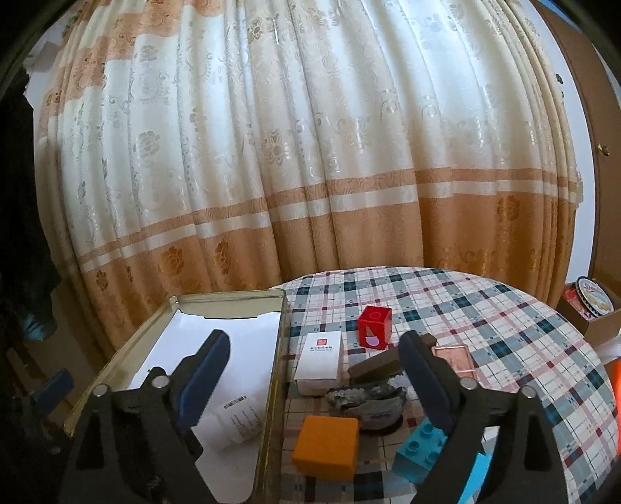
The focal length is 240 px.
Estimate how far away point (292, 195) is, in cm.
48.8
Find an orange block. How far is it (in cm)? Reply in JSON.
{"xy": [326, 446], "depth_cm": 12.3}
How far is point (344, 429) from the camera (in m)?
0.134
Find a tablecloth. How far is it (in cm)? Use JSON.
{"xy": [485, 306], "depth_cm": 26.6}
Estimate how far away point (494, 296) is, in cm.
27.5
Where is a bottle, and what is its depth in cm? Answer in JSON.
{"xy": [241, 421], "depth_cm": 14.3}
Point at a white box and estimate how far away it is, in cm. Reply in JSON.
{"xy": [320, 361], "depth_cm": 22.4}
